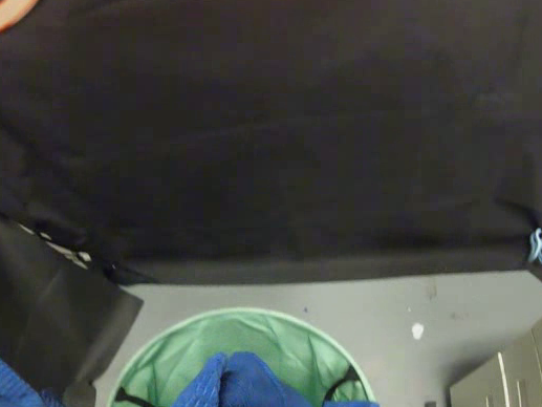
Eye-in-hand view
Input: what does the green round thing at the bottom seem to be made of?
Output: it looks like it's made of thin fabric.
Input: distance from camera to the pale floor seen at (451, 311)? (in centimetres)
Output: 100.0
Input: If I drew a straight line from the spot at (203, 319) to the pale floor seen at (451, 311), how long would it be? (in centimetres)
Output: 92.0
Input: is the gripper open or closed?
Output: i can't tell, since the gripper's jaws aren't clearly visible.
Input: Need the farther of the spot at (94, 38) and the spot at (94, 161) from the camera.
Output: spot at (94, 161)
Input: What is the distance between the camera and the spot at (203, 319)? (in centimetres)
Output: 49.8
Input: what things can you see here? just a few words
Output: black cloth, green basket, blue fabric, grey floor
